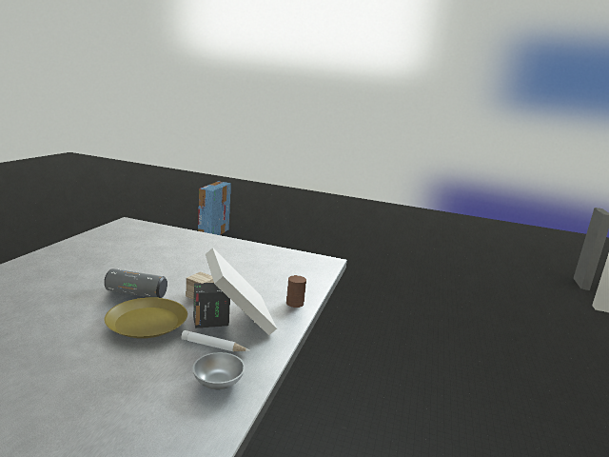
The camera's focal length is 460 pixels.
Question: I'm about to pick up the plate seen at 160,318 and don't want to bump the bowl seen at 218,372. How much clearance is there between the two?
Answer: 4.9 in.

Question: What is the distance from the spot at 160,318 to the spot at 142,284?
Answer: 4.4 in.

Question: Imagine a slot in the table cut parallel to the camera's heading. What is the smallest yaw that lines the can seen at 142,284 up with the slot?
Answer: 83 degrees.

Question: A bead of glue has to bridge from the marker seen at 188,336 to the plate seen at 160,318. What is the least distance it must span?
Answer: 0.7 in.

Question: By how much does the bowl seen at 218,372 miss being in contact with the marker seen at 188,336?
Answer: 1.9 in.

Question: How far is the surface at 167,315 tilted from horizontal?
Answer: 2 degrees.

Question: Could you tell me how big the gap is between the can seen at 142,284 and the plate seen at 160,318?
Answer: 0.4 in.

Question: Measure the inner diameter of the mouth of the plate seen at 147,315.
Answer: 6.3 in.

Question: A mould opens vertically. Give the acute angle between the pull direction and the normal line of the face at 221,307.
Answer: 90 degrees.

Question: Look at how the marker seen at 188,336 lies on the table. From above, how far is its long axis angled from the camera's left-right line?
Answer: 15 degrees.

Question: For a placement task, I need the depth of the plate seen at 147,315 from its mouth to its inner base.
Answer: 0.6 in.

